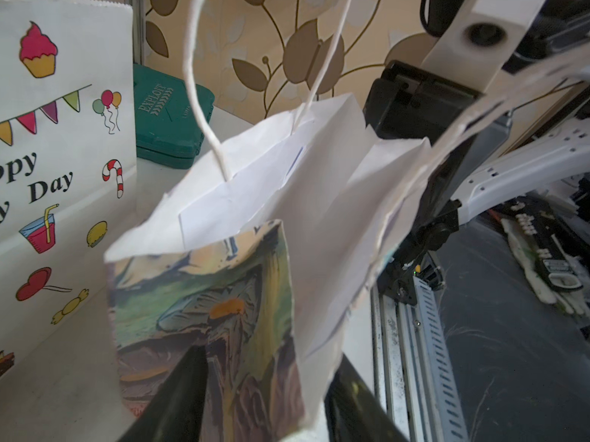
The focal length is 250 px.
In the gripper frame, how far must I translate up or down so I'm aligned with the white paper bag at (20, 150)? No need to be exact. Write numbers in words.
Answer:
Up by five centimetres
how far forward must the claw go to be level with the white paper bag at (20, 150)
No need to be exact. Write numbers in words.
Answer:
Nine centimetres
To get my fingers lined up with the white paper bag at (20, 150), which way and how far do I move sideways? No need to be exact. Write numbers in words.
Answer:
Left by fifteen centimetres
